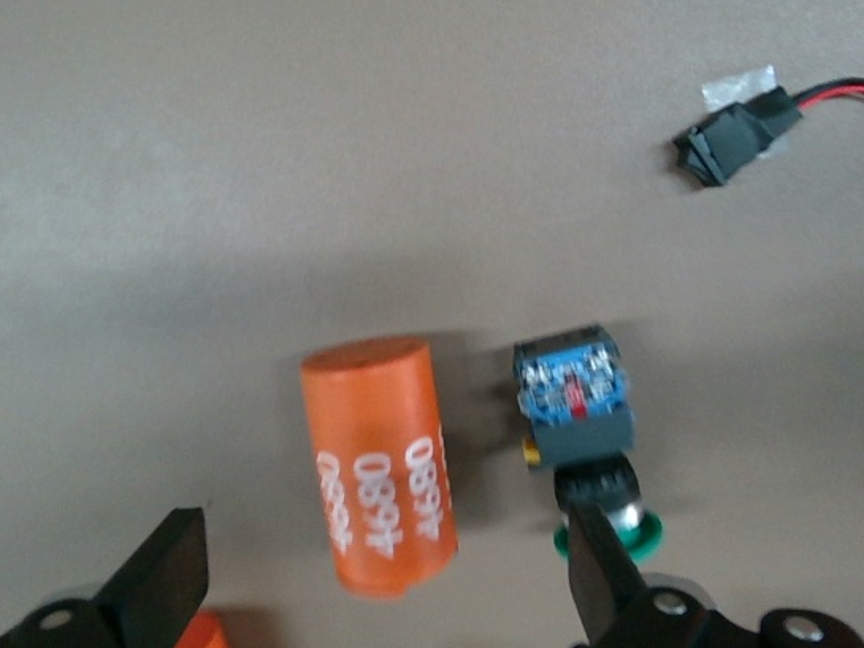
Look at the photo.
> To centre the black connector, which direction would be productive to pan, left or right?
Right.
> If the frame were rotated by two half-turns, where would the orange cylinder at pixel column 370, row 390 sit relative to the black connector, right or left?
Left.
